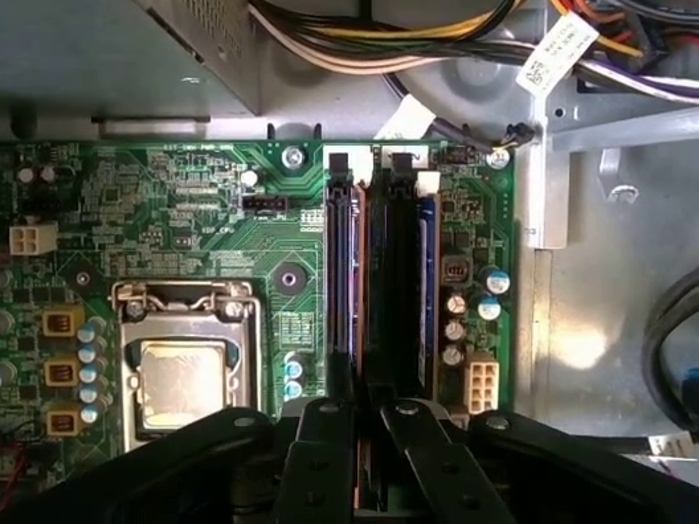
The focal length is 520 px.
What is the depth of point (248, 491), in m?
0.101
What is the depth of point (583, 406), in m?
0.209
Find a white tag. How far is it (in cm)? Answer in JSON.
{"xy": [567, 41], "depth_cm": 15.5}
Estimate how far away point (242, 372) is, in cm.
18.6
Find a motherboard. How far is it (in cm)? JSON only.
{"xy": [95, 295], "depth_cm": 19.0}
